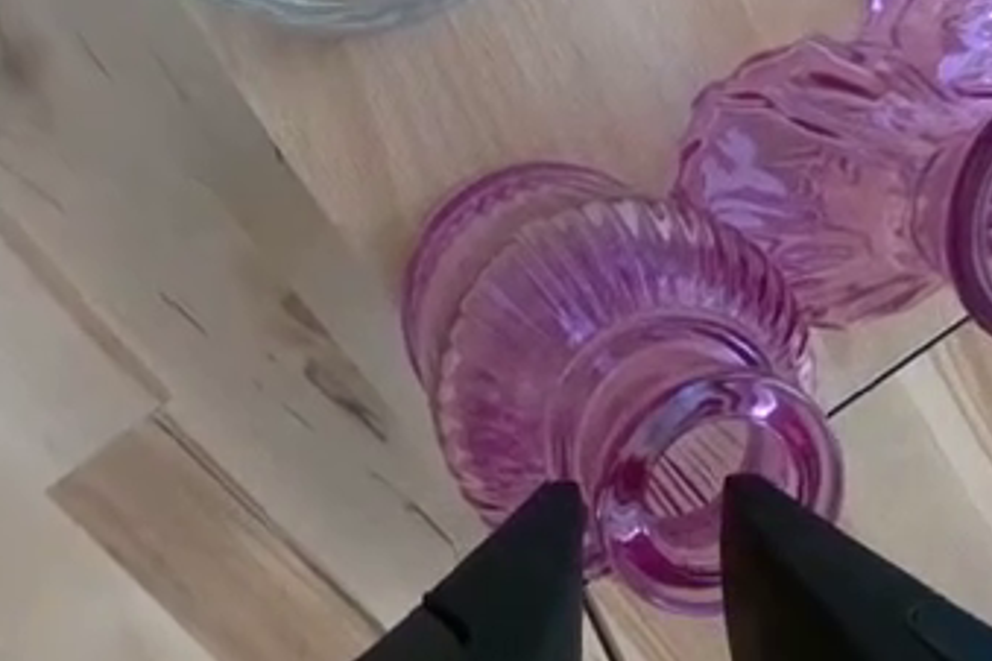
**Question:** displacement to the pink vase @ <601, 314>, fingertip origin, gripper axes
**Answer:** left by 0.5 cm; up by 1.3 cm; forward by 3.5 cm

